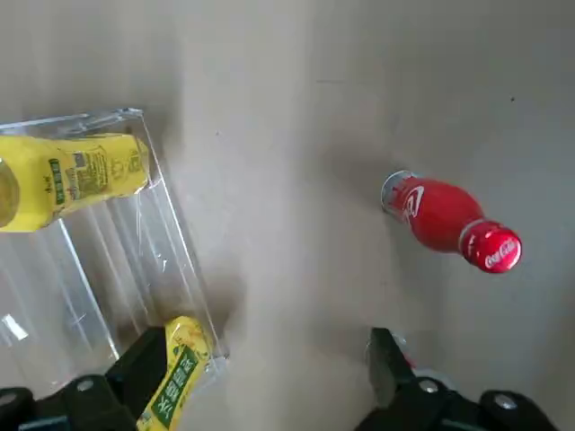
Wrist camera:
1. Is the spot at pixel column 329, row 27 in excess of 200 millimetres from the lens?
(A) Yes
(B) No
(A)
2. Is the spot at pixel column 285, row 124 in excess of 860 millimetres from the lens?
(A) No
(B) Yes
(A)
3. Is the spot at pixel column 155, row 218 in excess of 210 millimetres from the lens?
(A) No
(B) Yes
(B)
4. Is the spot at pixel column 288, row 293 in excess of 200 millimetres from the lens?
(A) No
(B) Yes
(B)
5. Is the spot at pixel column 310, row 275 in excess of 220 millimetres from the lens?
(A) Yes
(B) No
(A)
6. Is the spot at pixel column 72, row 321 in excess of 180 millimetres from the lens?
(A) No
(B) Yes
(B)
7. How far is the spot at pixel column 121, row 335 from me, looking through this camera?
(A) 428 millimetres
(B) 306 millimetres
(A)
